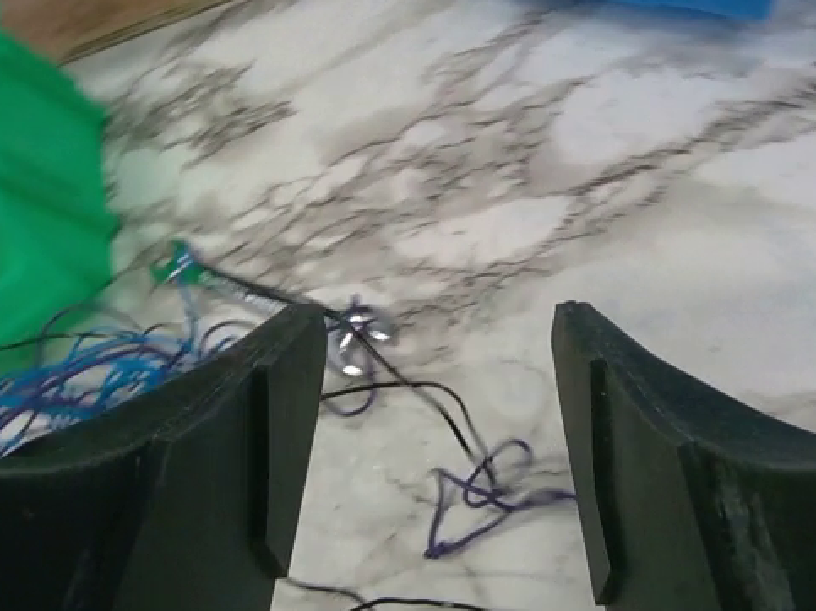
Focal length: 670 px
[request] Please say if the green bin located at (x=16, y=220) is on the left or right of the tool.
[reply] Left
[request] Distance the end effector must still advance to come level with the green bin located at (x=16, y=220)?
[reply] 4.6 inches
